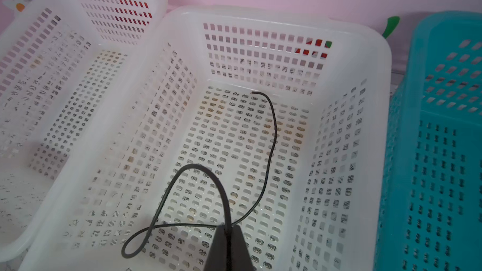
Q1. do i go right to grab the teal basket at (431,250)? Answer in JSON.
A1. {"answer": true}

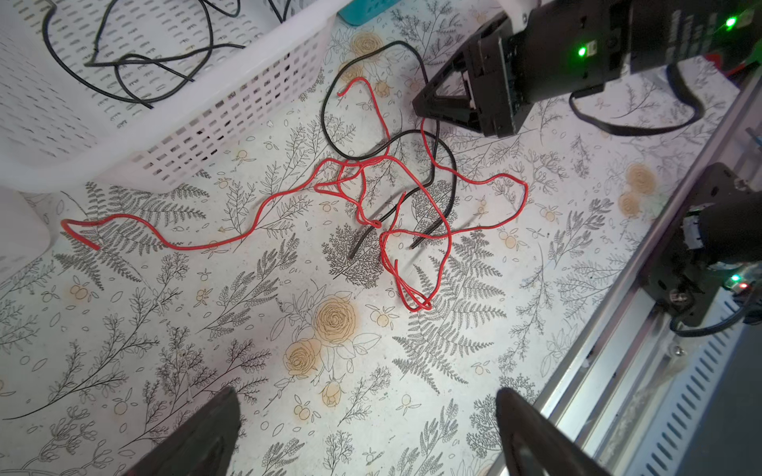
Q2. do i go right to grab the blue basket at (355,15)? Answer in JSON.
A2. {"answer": false}

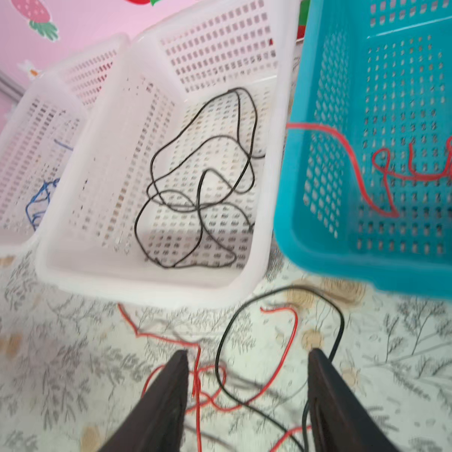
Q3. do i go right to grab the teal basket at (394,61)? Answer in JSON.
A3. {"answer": true}

